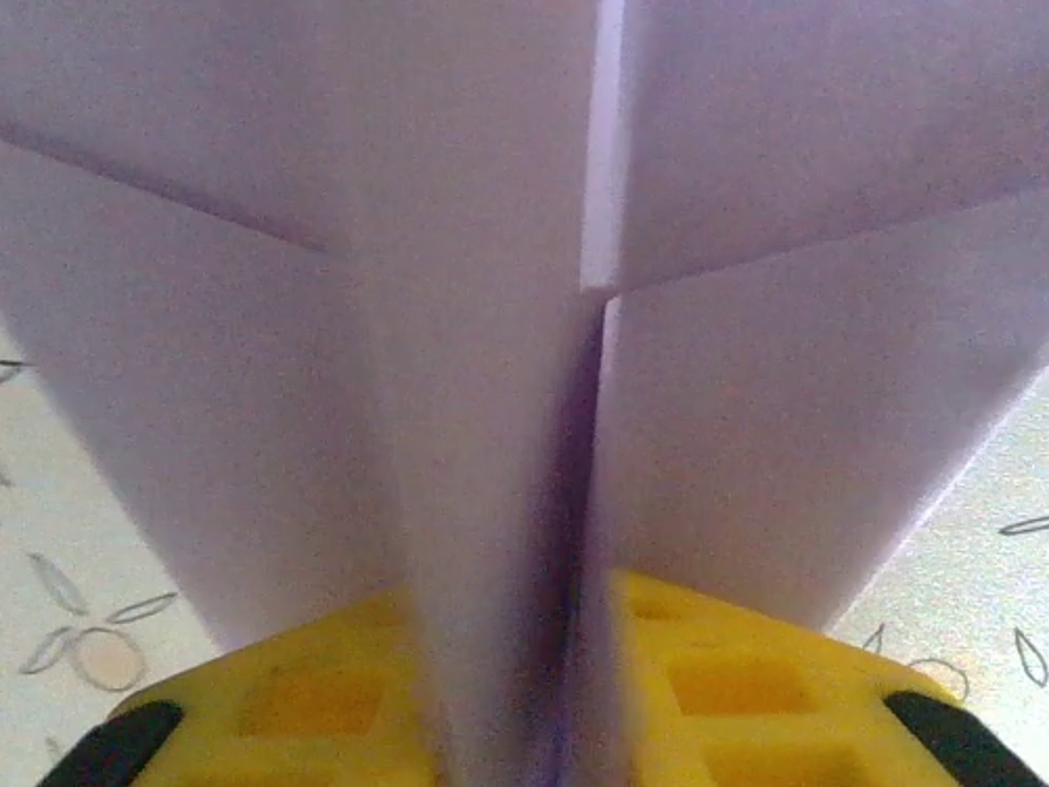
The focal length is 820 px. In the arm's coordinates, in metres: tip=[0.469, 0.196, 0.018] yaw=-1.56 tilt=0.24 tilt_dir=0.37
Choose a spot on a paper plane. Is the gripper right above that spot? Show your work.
Paper plane: at (534, 172)
Spot straight below the gripper: (531, 594)
Error right in the picture ≈ 0.001 m
Error up in the picture ≈ 0.049 m
Picture right, in the arm's axes = (cos(yaw), sin(yaw)) = (cos(-1.56), sin(-1.56)) = (0.011, -1.000)
Picture up, in the arm's axes = (-sin(yaw), cos(yaw)) = (1.000, 0.011)
Move = error right · picture right + error up · picture up = 0.001 · (0.011, -1.000) + 0.049 · (1.000, 0.011) = (0.049, 0.000) m
New position = tip + move = (0.469, 0.196) + (0.049, 0.000) = (0.518, 0.196) m
Length of the move = √(0.049² + 0.000²) = 0.049 m
Lined up (within 0.02 m)? 0.049 ≥ 0.02, so no
